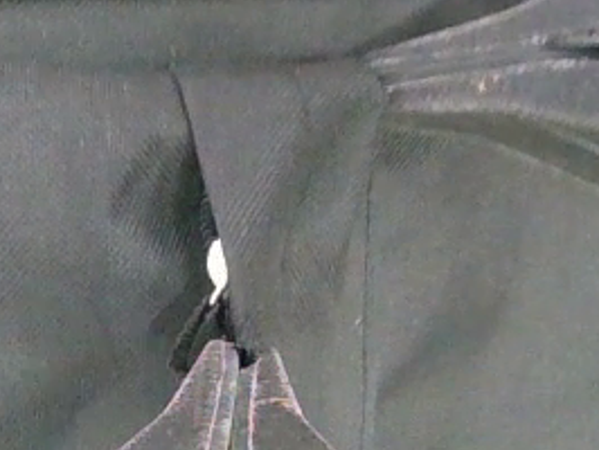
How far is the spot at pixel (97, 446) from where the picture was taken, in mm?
203 millimeters
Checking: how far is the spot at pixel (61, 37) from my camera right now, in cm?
18.4 centimeters
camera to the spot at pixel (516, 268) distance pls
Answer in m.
0.254 meters
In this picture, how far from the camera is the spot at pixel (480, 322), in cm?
25.1 centimeters
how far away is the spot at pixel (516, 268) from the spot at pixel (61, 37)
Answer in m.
0.142 meters
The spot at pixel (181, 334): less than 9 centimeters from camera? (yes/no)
no
